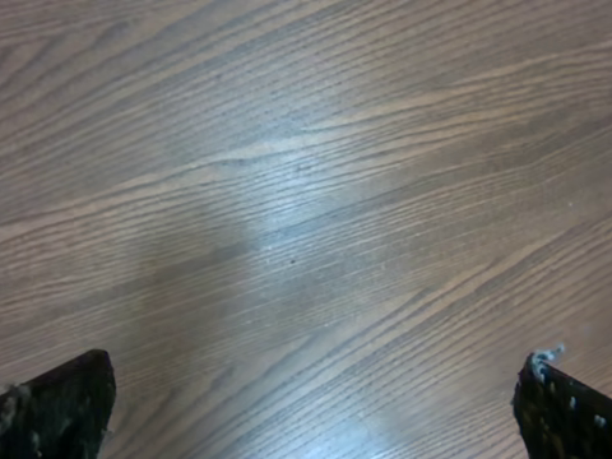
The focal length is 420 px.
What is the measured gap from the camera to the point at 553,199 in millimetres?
381

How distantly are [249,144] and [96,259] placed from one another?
0.482 ft

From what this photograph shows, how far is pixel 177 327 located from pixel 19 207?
146 millimetres

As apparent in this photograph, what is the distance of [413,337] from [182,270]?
7.98 inches

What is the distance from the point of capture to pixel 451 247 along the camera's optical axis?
365 mm

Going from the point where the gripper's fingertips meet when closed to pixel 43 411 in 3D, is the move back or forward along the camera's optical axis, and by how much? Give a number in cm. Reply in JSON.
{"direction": "back", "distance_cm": 2.2}

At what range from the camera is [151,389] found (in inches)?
12.79

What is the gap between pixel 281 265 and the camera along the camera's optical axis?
1.118 feet

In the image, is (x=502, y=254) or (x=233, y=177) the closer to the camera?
(x=233, y=177)

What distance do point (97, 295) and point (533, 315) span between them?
377 millimetres

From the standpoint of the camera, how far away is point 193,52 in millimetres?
331

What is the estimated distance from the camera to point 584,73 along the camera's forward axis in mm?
386

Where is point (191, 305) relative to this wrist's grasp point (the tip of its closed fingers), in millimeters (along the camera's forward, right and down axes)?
(235, -92, 26)

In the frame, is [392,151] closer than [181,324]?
No

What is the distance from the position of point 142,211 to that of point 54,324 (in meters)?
0.106

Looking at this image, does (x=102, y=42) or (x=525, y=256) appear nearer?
(x=102, y=42)

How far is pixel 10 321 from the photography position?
309 millimetres

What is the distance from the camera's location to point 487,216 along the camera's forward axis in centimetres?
37.0

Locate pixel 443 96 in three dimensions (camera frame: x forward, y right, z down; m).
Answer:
(0.364, 0.122, -0.119)

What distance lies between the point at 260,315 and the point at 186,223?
0.309ft

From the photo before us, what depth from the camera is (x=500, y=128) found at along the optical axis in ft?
1.222

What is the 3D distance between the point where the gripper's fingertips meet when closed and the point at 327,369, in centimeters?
26.5

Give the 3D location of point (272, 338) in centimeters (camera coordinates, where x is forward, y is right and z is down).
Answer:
(34.0, -2.7, 8.9)

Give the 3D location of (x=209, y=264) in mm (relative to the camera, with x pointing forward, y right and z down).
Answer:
(332, -76, 28)

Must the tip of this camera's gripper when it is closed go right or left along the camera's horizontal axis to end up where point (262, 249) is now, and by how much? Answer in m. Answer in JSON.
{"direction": "left", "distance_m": 0.038}
